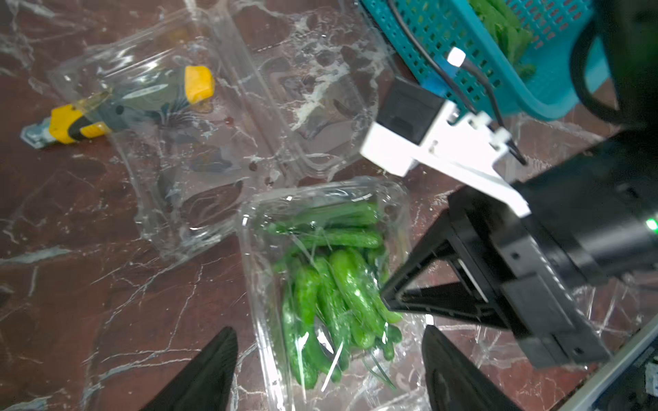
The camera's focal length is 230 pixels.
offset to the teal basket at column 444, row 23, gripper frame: right by 11.1 centimeters / up by 13.4 centimeters / forward by 20.7 centimeters
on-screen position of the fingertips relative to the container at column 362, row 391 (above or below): above
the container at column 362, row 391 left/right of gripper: right
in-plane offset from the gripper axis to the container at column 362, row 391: right by 3.3 centimeters / down by 16.3 centimeters
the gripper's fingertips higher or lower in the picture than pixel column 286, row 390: higher
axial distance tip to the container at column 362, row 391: 6.0 centimeters
